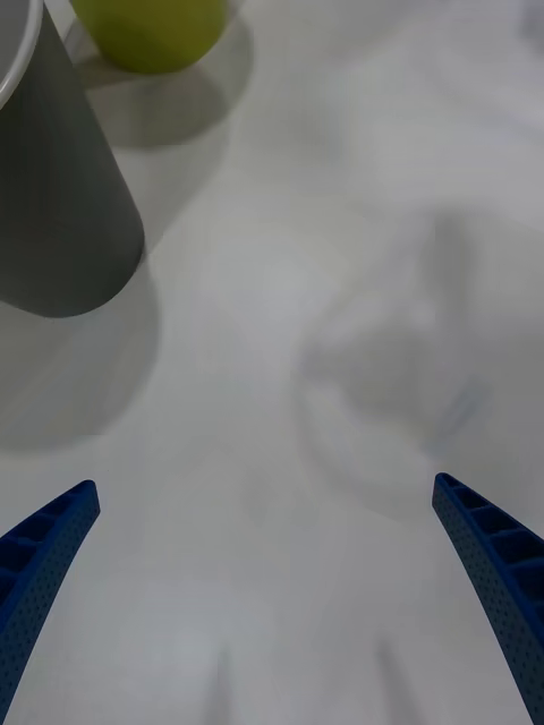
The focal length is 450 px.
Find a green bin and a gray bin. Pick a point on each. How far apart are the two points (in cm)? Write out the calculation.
Green bin: at (153, 28), depth: about 43.2 cm
Gray bin: at (58, 205), depth: about 29.3 cm
Offset in the image plane: about 22.5 cm
Depth offset = 43.2 - 29.3 = 13.9 cm
Distance = sqrt(offset in the image plane^2 + depth offset^2) = sqrt(22.5^2 + 13.9^2) = 26.4 cm
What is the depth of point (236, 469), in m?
0.38
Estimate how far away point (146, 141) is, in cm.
46.5
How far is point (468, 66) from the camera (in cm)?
45.8
